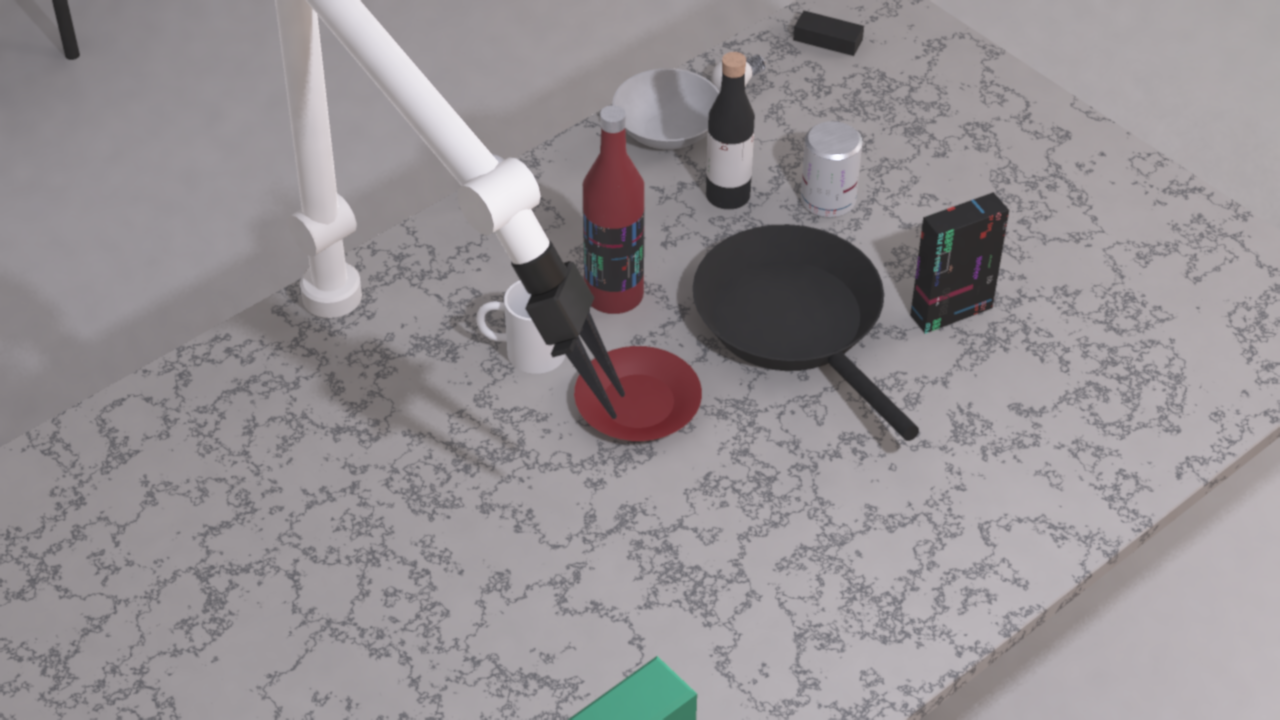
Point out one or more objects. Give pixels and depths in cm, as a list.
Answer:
- bowl (666,107): 308.1 cm
- pan (795,304): 282.6 cm

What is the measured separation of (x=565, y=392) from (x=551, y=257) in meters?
0.460

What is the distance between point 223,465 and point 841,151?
0.878m

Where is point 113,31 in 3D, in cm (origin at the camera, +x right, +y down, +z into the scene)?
(-100.9, -63.0, 427.0)

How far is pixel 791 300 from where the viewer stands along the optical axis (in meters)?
2.831

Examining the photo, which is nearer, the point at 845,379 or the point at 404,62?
the point at 404,62

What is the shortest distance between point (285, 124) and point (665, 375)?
1581 mm

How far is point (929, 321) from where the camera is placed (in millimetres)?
2782

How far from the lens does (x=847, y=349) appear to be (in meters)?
2.729

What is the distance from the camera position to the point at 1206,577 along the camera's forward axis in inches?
133.52

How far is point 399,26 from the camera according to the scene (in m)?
4.284

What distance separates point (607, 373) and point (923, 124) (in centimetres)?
86.3

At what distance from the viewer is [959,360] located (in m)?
2.767

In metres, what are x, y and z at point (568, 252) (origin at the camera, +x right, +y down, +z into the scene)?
(-0.093, -0.140, 2.894)

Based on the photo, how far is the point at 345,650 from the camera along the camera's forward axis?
97.09 inches

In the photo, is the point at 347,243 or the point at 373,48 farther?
the point at 347,243

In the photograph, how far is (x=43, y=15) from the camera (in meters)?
4.303

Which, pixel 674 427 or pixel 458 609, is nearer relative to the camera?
pixel 458 609
